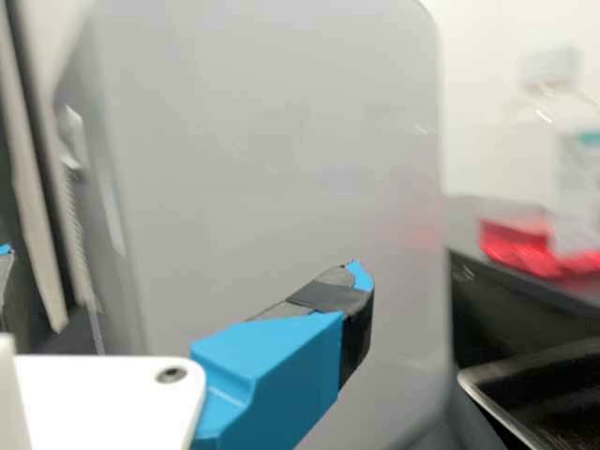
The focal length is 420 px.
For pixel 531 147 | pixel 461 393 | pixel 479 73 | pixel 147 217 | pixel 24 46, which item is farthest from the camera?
pixel 24 46

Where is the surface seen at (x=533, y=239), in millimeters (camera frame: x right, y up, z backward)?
(166, -9, -298)

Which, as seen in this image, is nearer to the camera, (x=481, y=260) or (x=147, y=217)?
(x=147, y=217)

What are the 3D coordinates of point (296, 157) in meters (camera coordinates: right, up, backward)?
(-0.001, 0.043, -0.264)

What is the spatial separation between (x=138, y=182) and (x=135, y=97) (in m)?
0.046

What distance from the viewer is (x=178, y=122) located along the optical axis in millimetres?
238

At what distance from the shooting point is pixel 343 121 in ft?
0.915

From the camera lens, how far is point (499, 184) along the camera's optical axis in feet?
1.067

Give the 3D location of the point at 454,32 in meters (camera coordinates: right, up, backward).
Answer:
(0.372, 0.462, -1.012)

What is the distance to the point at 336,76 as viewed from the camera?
273 millimetres

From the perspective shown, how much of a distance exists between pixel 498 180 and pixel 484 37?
0.763 metres

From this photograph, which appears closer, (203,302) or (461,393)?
(203,302)

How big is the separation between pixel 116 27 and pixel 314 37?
0.373 feet

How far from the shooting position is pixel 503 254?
32.5cm

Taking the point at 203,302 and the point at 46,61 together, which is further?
the point at 46,61

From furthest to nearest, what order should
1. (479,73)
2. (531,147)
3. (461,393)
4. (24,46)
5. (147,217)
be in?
(24,46), (479,73), (461,393), (531,147), (147,217)

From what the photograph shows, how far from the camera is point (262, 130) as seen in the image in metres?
0.254

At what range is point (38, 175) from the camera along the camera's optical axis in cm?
135.2

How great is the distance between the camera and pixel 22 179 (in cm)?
133.0

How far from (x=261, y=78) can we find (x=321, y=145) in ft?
0.182

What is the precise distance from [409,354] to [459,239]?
0.132 m

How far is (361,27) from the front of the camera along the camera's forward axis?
11.04 inches

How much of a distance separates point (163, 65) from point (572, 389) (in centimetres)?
42.7
